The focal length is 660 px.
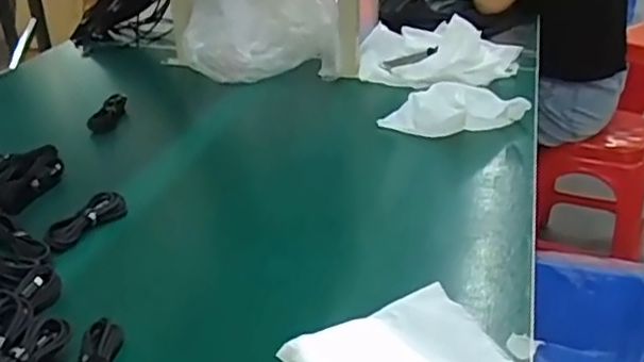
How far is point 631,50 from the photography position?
6.373 feet

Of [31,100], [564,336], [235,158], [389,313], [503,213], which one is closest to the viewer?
[389,313]

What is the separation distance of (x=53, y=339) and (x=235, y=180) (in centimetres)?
54.0

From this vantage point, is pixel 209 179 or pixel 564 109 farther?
pixel 564 109

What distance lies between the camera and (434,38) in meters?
1.247

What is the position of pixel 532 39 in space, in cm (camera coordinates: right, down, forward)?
(45.9, -30.7, 143.4)

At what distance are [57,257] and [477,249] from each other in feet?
1.525

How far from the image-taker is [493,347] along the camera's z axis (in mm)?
573

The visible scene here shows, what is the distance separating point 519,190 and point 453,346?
30.4 cm

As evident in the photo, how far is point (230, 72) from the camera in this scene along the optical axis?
1.209 meters

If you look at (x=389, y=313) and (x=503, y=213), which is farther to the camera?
(x=503, y=213)

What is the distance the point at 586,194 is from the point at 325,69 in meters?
1.059

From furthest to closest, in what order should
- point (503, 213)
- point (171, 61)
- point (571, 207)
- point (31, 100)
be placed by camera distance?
point (31, 100) > point (571, 207) > point (171, 61) > point (503, 213)

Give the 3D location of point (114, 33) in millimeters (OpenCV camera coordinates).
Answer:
(-508, -360, 1609)

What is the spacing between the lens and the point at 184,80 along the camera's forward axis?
4.603 ft

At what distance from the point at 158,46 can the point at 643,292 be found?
1.247 metres

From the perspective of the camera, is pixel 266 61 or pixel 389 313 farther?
pixel 266 61

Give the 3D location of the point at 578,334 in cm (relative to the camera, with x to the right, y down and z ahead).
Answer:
(59.4, 35.5, 152.3)

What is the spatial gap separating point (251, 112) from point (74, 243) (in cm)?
47.4

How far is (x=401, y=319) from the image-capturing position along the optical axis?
0.604 m

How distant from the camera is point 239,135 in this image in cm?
117.3

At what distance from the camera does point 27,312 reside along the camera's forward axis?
1.956 ft

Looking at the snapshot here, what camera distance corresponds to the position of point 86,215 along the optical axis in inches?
30.99
